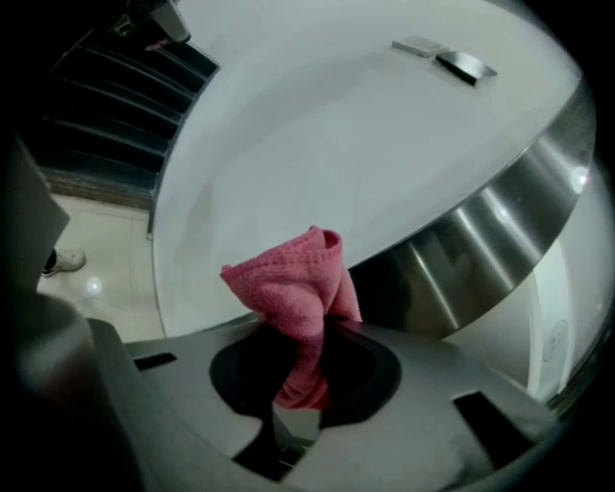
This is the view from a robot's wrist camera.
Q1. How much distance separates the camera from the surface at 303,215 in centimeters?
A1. 15.8cm

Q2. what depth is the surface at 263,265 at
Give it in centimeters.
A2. 7.5cm

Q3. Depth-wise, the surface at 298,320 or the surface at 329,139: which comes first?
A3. the surface at 298,320

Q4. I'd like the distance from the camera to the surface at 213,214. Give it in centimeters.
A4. 25.1cm

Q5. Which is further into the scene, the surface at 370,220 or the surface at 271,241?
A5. the surface at 271,241

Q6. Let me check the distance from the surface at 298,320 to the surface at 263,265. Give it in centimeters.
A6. 3.6cm

